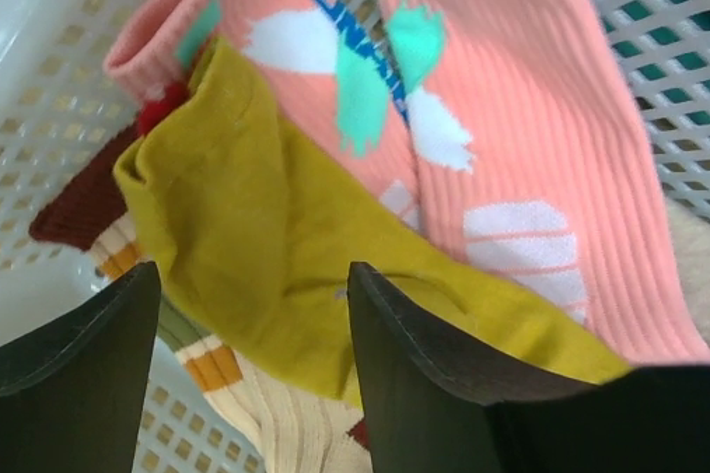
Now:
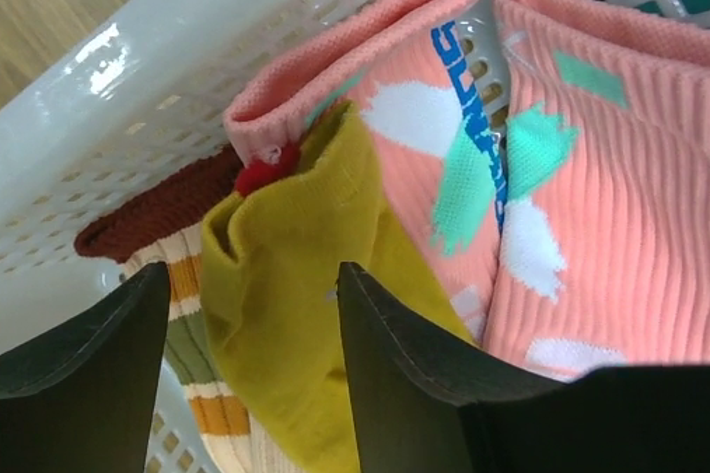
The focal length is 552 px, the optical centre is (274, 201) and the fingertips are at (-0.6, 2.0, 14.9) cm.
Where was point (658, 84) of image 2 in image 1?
out of view
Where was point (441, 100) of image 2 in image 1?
[313, 21]
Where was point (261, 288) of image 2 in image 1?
[191, 220]
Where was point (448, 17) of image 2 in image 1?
out of view
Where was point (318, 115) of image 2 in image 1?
[195, 52]
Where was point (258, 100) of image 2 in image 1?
[128, 47]
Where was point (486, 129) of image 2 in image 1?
[365, 38]
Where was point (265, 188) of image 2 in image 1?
[161, 123]
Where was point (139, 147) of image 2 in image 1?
[47, 119]
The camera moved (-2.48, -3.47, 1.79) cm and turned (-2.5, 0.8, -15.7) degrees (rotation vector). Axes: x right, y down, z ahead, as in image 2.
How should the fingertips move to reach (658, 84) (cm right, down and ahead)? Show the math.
Match in image 1: out of view, so can't triangulate
Depth by eye ≈ 13.0 cm
Right of the camera ≈ 9.2 cm
Down from the camera ≈ -2.8 cm
From the fingertips = (right, down, depth) - fingertips = (9.2, -2.8, 13.0) - (-0.6, 2.0, 14.9) = (9.8, -4.8, -1.9) cm
If I closed now, would that point be between the fingertips? no
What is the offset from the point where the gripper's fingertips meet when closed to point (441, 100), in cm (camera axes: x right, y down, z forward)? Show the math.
Match in image 1: (313, 21)
Lens distortion: small
With the camera's turn undone = (313, 21) rotated by (2.5, -0.8, 15.7) degrees = (357, 11)
Disparity in y = 11 - 100 = -89 px
Pixels from centre = 11 - 201 = -190 px
Depth = (focal length * move down - pixels from centre * move ahead) / disparity = (552 * (-3.47) - (-190) * 1.79) / (-89) = (-1915.44 - (-340.1)) / (-89) = -1575.34 / (-89) = 17.7 cm
Right of the camera = (x - centre x) * depth / focal length = (441 - 274) * 17.7 / 552 = 5.4 cm
Down from the camera = (y - centre y) * depth / focal length = (100 - 201) * 17.7 / 552 = -3.2 cm
From the fingertips = (right, down, depth) - fingertips = (5.4, -3.2, 17.7) - (-0.6, 2.0, 14.9) = (6.0, -5.2, 2.8) cm
If I closed now, would that point be between the fingertips? no
